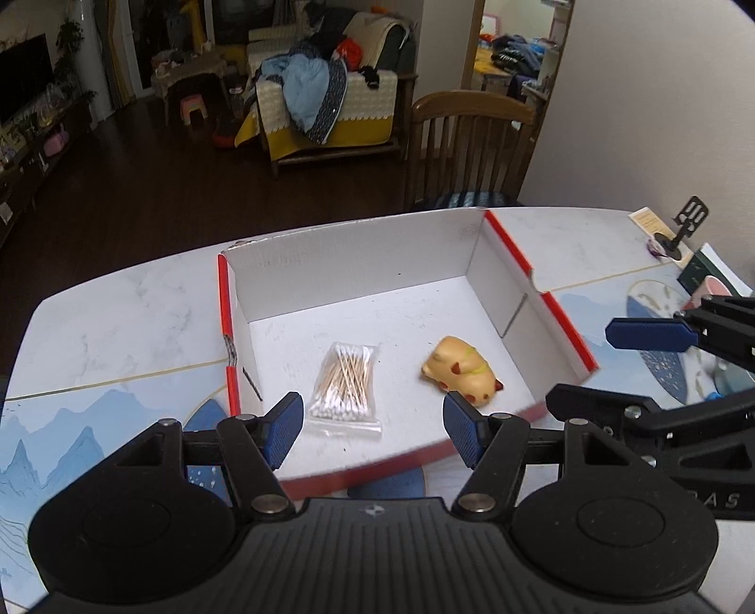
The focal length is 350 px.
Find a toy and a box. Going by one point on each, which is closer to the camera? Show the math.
Toy: pixel (460, 371), depth ≈ 31.3 cm
Box: pixel (477, 255), depth ≈ 40.7 cm
Comparison: 31.3 < 40.7
Closer: toy
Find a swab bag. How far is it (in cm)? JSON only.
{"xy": [347, 385], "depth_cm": 31.9}
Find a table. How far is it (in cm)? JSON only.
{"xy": [118, 321], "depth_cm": 36.6}
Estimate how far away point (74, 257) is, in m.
1.411
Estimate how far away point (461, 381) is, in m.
0.313
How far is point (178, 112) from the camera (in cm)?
244.3
